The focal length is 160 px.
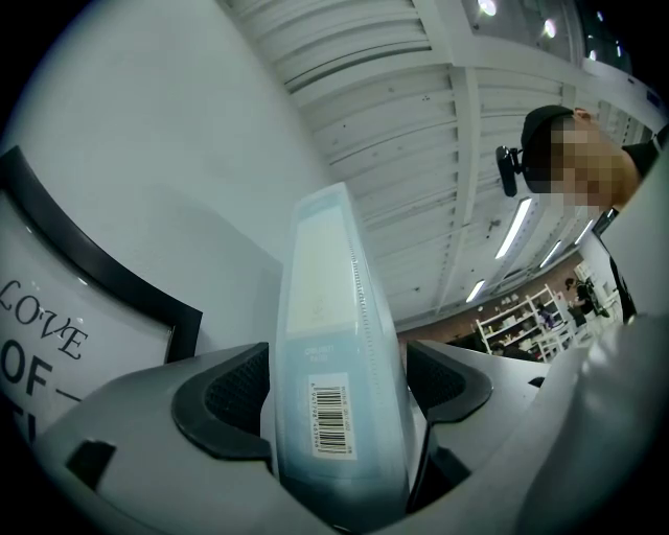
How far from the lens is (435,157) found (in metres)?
1.170

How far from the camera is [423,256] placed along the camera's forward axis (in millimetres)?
2294

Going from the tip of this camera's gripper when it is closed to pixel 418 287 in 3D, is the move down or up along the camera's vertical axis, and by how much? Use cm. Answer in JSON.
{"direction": "down", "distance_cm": 40.4}

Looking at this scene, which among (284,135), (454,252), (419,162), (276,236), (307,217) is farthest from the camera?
(454,252)

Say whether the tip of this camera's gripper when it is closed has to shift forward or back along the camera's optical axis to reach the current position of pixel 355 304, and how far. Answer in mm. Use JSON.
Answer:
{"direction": "back", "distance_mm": 37}

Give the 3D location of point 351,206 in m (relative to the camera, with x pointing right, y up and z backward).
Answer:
(0.011, 0.045, -0.113)

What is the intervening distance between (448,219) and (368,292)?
2290 millimetres

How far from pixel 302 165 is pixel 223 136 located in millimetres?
333

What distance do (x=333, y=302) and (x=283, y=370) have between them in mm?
41

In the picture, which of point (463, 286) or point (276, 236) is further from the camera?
point (463, 286)

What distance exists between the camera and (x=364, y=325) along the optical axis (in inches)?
2.53

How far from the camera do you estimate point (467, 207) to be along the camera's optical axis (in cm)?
136.3

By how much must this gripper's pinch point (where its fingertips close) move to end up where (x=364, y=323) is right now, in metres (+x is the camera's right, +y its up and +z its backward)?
(0.004, 0.029, 0.045)

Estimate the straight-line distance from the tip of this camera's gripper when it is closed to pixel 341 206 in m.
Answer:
0.098

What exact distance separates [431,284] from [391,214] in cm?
219.8

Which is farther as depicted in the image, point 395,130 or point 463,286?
point 463,286

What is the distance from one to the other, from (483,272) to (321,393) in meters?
4.422

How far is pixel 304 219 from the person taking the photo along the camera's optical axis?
4.40 inches

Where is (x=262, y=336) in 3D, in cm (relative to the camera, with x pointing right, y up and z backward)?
(-6.7, -6.5, -12.9)

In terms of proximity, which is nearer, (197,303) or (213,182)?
(197,303)

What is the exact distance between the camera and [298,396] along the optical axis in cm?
5.6

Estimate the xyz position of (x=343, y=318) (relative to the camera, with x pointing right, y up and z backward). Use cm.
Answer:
(0.3, -2.4, -6.9)

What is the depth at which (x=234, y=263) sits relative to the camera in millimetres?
127

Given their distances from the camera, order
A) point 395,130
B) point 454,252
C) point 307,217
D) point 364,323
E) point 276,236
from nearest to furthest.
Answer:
1. point 364,323
2. point 307,217
3. point 276,236
4. point 395,130
5. point 454,252

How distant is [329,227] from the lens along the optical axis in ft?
0.346

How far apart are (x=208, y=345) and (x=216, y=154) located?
0.190 metres

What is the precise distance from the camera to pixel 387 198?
1506 mm
